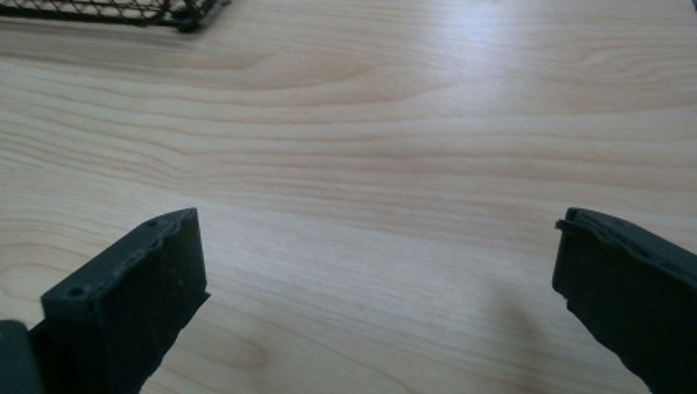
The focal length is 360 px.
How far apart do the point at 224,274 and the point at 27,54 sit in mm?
185

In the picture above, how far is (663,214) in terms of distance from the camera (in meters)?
0.12

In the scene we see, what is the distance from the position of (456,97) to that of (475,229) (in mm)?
62

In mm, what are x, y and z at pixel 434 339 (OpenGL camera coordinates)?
(25, -42, -104)

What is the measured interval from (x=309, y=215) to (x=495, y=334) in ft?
0.23

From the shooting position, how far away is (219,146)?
0.488 ft

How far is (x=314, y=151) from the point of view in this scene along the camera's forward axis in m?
0.14

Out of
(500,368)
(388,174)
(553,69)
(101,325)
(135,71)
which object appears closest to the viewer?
(101,325)

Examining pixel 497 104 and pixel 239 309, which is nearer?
pixel 239 309

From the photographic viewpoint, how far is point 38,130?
163 mm

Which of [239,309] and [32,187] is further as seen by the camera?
[32,187]

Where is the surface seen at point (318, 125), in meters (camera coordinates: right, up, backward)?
(-0.013, 0.030, -0.151)

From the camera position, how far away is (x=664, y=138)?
0.13 meters

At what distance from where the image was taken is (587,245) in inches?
2.91

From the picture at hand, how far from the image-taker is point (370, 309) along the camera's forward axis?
110 millimetres

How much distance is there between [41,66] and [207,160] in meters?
0.12

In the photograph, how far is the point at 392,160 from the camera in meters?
0.14
